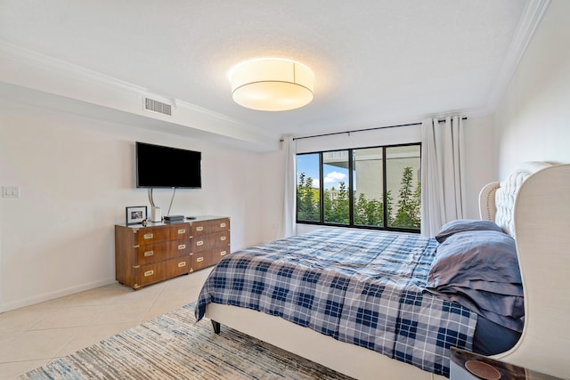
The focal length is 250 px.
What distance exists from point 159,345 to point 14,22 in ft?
8.89

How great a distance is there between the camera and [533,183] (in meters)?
1.06

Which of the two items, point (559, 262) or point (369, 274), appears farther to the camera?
point (369, 274)

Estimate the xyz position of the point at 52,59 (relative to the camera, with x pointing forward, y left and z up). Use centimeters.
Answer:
(239, 219, 123)

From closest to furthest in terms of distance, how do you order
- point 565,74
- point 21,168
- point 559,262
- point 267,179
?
point 559,262 < point 565,74 < point 21,168 < point 267,179

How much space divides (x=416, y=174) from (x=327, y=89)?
2.44 m

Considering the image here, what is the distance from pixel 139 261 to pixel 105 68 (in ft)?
7.31

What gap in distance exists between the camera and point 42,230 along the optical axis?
9.59 feet

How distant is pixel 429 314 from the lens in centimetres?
134

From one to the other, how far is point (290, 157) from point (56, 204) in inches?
152

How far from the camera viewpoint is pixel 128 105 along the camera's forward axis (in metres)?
3.02

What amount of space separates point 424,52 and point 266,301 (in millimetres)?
2530

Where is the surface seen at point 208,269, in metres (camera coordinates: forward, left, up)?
(4.16, 1.25, -1.30)

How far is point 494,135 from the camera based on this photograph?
3701 mm

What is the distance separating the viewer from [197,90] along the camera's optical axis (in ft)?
10.2

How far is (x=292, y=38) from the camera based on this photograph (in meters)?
2.10

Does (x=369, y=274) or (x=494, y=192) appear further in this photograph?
(x=494, y=192)

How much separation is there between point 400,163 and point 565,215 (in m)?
3.78

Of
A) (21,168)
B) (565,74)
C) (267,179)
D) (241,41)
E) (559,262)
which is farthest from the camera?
(267,179)

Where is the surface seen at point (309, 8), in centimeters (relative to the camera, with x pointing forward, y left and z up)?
(176, -17, 126)

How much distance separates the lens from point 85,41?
2123 mm

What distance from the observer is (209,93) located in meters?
3.21

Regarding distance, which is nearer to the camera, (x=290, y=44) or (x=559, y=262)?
(x=559, y=262)
